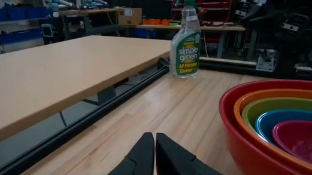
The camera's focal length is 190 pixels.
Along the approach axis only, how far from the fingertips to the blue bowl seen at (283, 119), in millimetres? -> Approx. 179 mm
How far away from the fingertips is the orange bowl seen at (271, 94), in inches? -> Approx. 11.7 in
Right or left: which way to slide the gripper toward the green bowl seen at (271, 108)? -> Right
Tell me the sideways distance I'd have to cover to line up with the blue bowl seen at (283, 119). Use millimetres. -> Right 210 mm
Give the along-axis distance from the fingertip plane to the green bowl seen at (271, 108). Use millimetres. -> Approx. 199 mm
